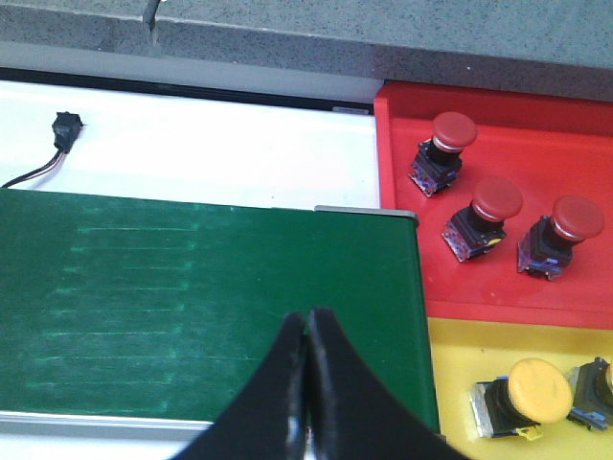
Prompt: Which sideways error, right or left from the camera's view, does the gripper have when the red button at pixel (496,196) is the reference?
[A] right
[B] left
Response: B

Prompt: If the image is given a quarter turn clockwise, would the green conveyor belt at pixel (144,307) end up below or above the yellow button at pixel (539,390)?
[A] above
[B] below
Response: A

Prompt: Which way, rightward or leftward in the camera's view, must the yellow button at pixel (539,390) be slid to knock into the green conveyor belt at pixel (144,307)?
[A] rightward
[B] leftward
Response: B

